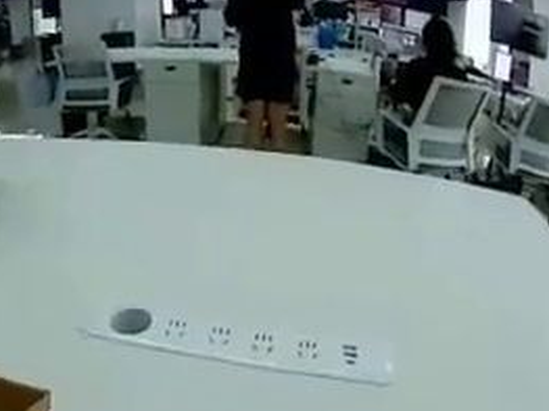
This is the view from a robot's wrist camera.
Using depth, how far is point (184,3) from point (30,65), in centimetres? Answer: 227.2 cm.
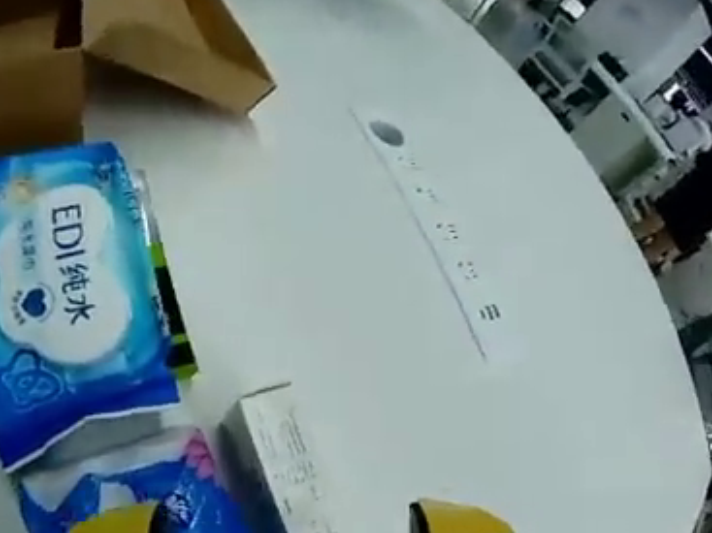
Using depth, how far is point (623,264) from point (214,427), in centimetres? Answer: 67.9 cm.
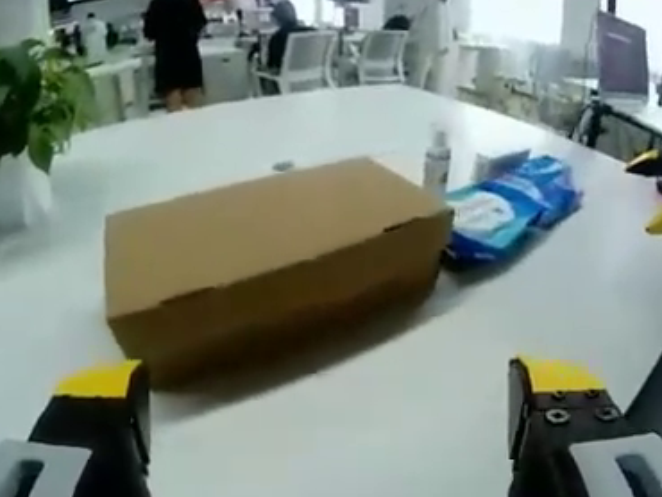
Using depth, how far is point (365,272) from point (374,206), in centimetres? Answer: 6.2 cm.
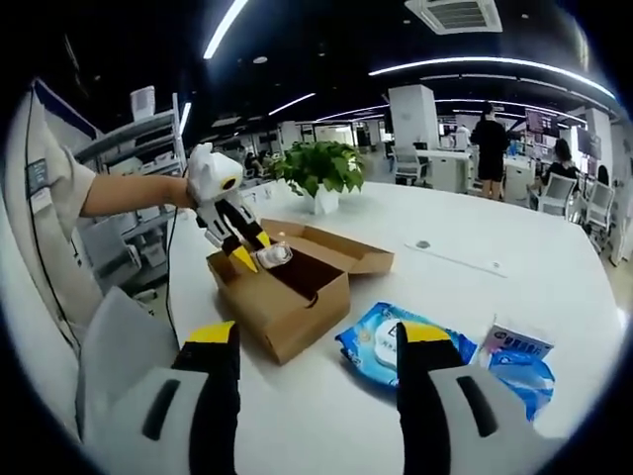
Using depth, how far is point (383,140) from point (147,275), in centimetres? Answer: 614.0 cm.
